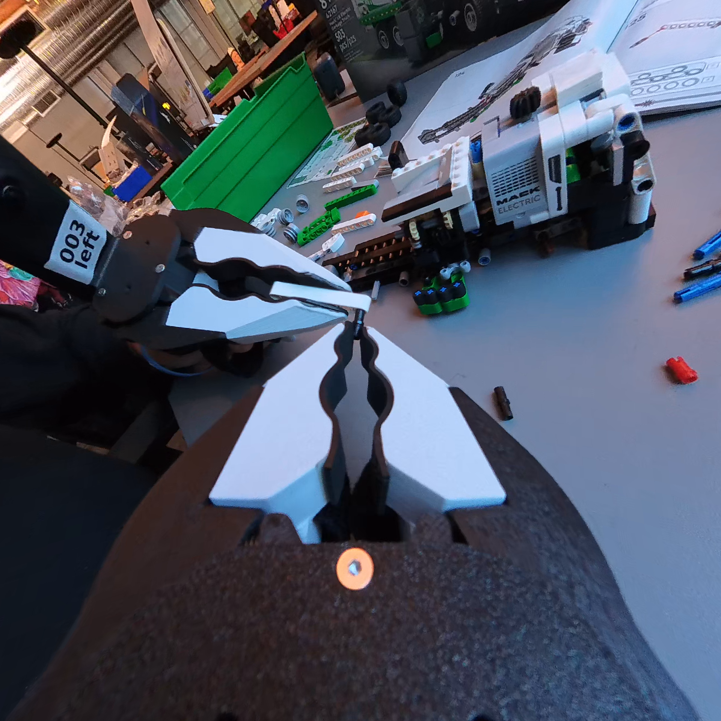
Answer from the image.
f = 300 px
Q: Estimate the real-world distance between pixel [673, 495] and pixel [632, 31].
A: 32.4 cm
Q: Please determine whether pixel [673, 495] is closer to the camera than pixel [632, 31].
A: Yes
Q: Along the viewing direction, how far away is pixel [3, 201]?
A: 13.1 cm
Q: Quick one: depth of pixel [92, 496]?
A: 22.1 cm
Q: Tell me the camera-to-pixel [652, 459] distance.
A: 11.1 cm
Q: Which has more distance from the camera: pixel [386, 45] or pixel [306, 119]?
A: Pixel [306, 119]
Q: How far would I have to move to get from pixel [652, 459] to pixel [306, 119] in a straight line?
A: 61.6 cm
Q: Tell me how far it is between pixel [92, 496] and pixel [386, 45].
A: 63.6 cm
